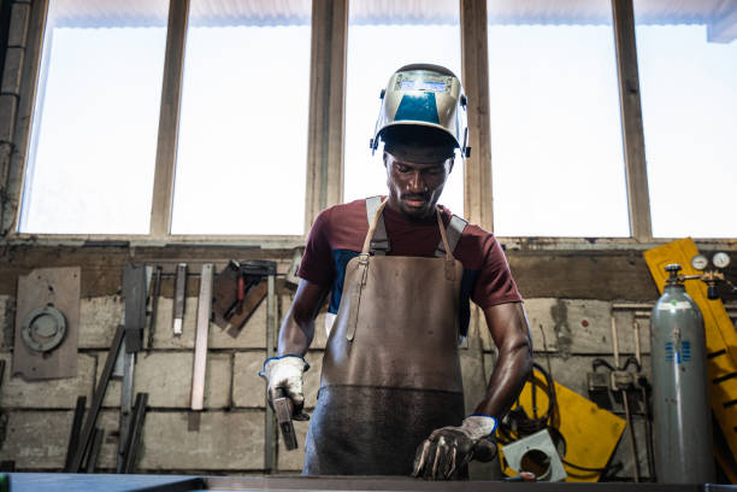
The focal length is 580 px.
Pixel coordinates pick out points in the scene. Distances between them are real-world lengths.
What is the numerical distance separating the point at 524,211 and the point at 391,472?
2.18 m

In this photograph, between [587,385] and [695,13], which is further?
[695,13]

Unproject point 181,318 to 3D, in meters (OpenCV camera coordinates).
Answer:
(-1.04, 0.40, 3.22)

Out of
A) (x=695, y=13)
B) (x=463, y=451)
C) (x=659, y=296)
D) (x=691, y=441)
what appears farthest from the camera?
(x=695, y=13)

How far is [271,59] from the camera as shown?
383cm

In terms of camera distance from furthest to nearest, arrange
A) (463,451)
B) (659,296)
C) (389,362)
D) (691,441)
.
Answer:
(659,296) → (691,441) → (389,362) → (463,451)

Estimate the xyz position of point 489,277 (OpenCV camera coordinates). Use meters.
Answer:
(0.43, 0.11, 2.08)

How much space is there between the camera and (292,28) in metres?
3.91

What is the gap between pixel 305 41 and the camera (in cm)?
387

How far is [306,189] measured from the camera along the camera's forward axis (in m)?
3.58

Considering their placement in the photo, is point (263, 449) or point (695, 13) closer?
point (263, 449)

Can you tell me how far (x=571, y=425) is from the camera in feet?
10.1

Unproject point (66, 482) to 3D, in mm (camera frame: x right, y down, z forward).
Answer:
(-531, 417, 1022)

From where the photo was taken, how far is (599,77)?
12.4 feet

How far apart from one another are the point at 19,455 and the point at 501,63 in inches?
144

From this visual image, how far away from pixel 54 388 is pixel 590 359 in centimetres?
297

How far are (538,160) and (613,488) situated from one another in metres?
2.76

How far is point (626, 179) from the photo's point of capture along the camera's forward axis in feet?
11.9

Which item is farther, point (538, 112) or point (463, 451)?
point (538, 112)

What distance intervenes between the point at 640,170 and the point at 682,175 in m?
0.28

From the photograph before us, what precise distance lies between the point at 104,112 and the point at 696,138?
150 inches

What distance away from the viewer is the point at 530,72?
12.4 feet

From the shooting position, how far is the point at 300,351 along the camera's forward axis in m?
2.07
